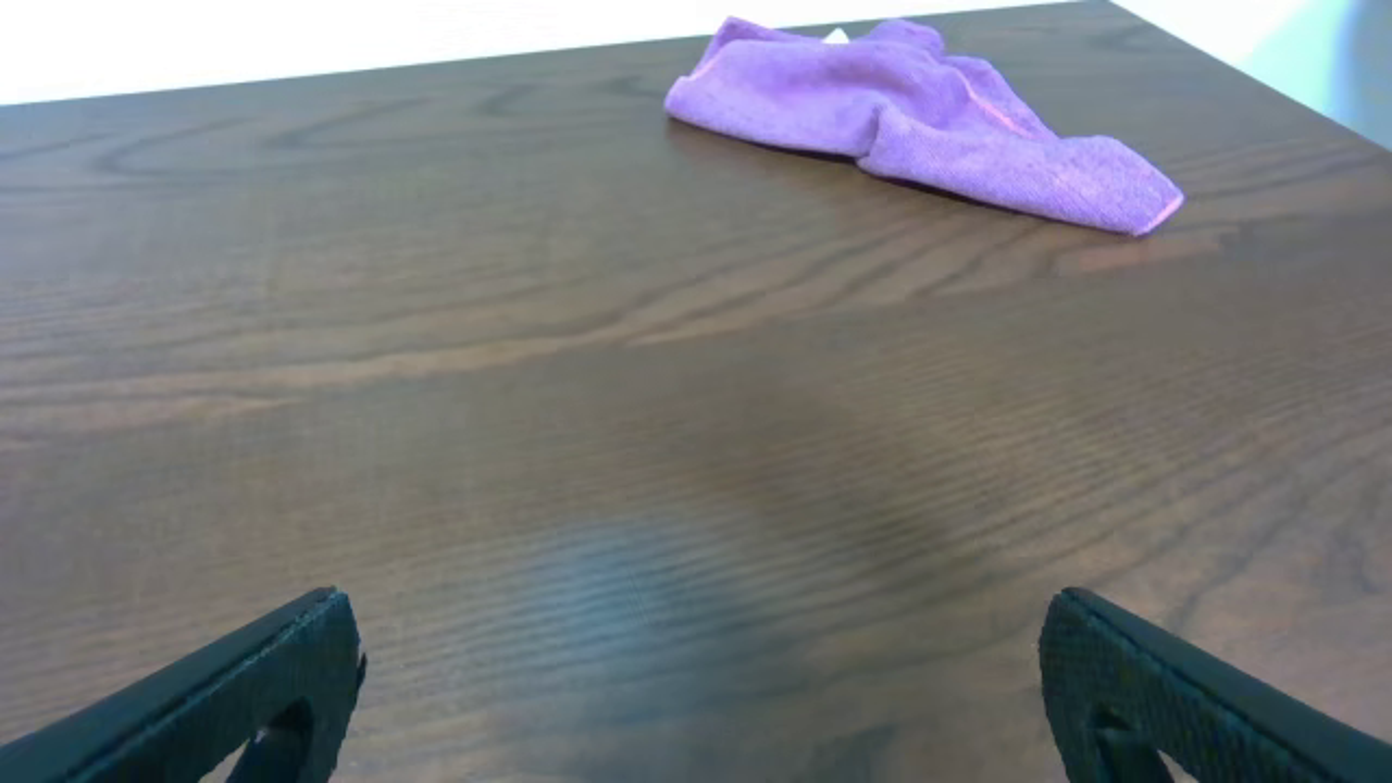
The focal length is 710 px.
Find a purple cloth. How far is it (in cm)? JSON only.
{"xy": [877, 98], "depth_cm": 41.9}
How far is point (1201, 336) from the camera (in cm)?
32.1
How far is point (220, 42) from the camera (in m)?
0.519
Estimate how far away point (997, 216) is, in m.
0.389
